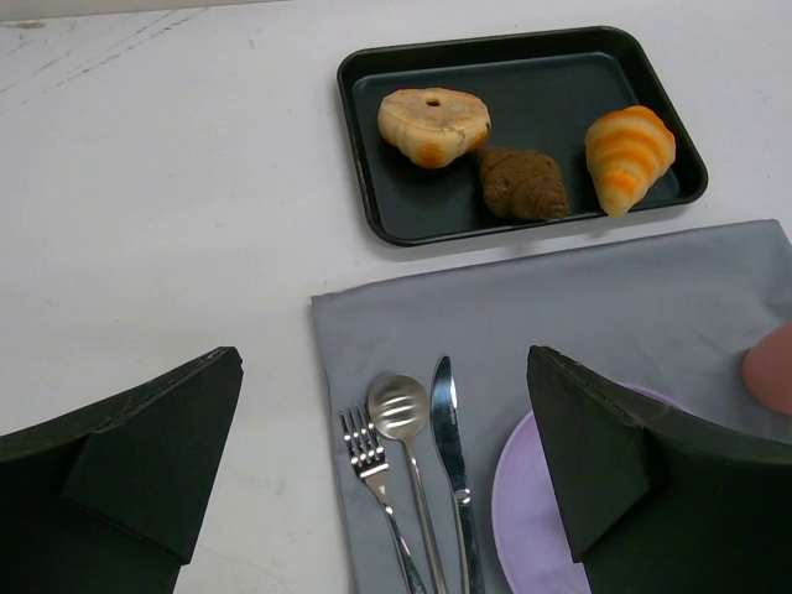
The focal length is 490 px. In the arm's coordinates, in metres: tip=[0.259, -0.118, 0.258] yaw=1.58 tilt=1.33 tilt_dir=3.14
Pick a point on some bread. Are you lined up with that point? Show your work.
Bread: at (433, 124)
Where the gripper would land if lowered straight down: (376, 459)
Offset right in the picture: about 0.047 m
Offset up in the picture: about 0.280 m
Picture right, in the arm's axes = (cos(yaw), sin(yaw)) = (cos(1.58), sin(1.58)) = (-0.009, 1.000)
Picture up, in the arm's axes = (-sin(yaw), cos(yaw)) = (-1.000, -0.009)
Move = offset right * picture right + offset up * picture up = 0.047 * (-0.009, 1.000) + 0.280 * (-1.000, -0.009) = (-0.280, 0.044) m
New position = tip + move = (0.259, -0.118) + (-0.280, 0.044) = (-0.021, -0.074) m
Distance to move = sqrt((-0.280)^2 + 0.044^2) = 0.283 m
Lined up (within 0.02 m)? 0.283 >= 0.02, so no
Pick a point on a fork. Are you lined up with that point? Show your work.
Fork: at (366, 454)
Where the gripper would land if lowered straight down: (376, 459)
Offset right in the picture: about -0.008 m
Offset up in the picture: about 0.003 m
Picture right, in the arm's axes = (cos(yaw), sin(yaw)) = (cos(1.58), sin(1.58)) = (-0.009, 1.000)
Picture up, in the arm's axes = (-sin(yaw), cos(yaw)) = (-1.000, -0.009)
Move = offset right * picture right + offset up * picture up = -0.008 * (-0.009, 1.000) + 0.003 * (-1.000, -0.009) = (-0.003, -0.008) m
New position = tip + move = (0.259, -0.118) + (-0.003, -0.008) = (0.256, -0.126) m
Distance to move = sqrt((-0.003)^2 + (-0.008)^2) = 0.009 m
Lined up (within 0.02 m)? 0.009 < 0.02, so yes
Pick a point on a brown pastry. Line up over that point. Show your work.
Brown pastry: at (521, 180)
Where the gripper would land if lowered straight down: (376, 459)
Offset right in the picture: about 0.122 m
Offset up in the picture: about 0.224 m
Picture right, in the arm's axes = (cos(yaw), sin(yaw)) = (cos(1.58), sin(1.58)) = (-0.009, 1.000)
Picture up, in the arm's axes = (-sin(yaw), cos(yaw)) = (-1.000, -0.009)
Move = offset right * picture right + offset up * picture up = 0.122 * (-0.009, 1.000) + 0.224 * (-1.000, -0.009) = (-0.225, 0.120) m
New position = tip + move = (0.259, -0.118) + (-0.225, 0.120) = (0.034, 0.002) m
Distance to move = sqrt((-0.225)^2 + 0.120^2) = 0.255 m
Already lined up (within 0.02 m)? 0.255 >= 0.02, so no
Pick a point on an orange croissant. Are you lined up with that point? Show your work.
Orange croissant: at (631, 149)
Where the gripper would land if lowered straight down: (376, 459)
Offset right in the picture: about 0.227 m
Offset up in the picture: about 0.261 m
Picture right, in the arm's axes = (cos(yaw), sin(yaw)) = (cos(1.58), sin(1.58)) = (-0.009, 1.000)
Picture up, in the arm's axes = (-sin(yaw), cos(yaw)) = (-1.000, -0.009)
Move = offset right * picture right + offset up * picture up = 0.227 * (-0.009, 1.000) + 0.261 * (-1.000, -0.009) = (-0.263, 0.225) m
New position = tip + move = (0.259, -0.118) + (-0.263, 0.225) = (-0.004, 0.107) m
Distance to move = sqrt((-0.263)^2 + 0.225^2) = 0.346 m
Lined up (within 0.02 m)? 0.346 >= 0.02, so no
